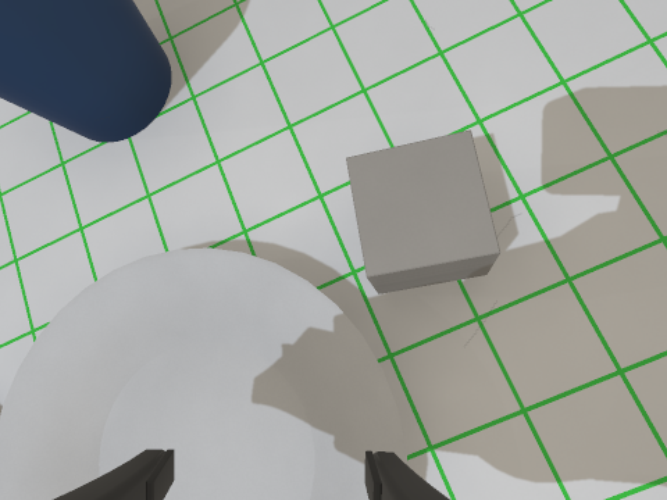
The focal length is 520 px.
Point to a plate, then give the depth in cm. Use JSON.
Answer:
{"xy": [198, 386], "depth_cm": 20.3}

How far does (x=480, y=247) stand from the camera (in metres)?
0.16

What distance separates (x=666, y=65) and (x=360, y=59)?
0.12 metres

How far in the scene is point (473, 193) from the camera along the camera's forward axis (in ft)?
0.54

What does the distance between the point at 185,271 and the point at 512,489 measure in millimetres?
139

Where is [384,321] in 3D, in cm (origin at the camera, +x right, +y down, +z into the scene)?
(1.9, 2.7, 20.0)

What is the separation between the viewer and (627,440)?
17.8cm

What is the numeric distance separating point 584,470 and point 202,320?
0.476 ft

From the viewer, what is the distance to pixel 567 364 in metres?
0.19

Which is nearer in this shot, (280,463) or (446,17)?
(280,463)

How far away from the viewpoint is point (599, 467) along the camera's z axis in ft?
0.58

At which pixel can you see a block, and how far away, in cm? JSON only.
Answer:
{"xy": [423, 213], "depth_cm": 16.5}

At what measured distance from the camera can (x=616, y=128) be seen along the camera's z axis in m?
0.20

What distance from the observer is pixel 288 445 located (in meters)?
0.19

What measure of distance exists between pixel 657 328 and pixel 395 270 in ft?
0.32

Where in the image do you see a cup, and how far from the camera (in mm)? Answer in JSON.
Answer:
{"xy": [40, 56], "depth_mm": 168}

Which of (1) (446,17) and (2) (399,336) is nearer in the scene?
(2) (399,336)

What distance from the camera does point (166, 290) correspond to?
20.2 centimetres

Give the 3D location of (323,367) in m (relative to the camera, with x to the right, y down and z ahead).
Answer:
(-0.004, 0.042, 0.188)
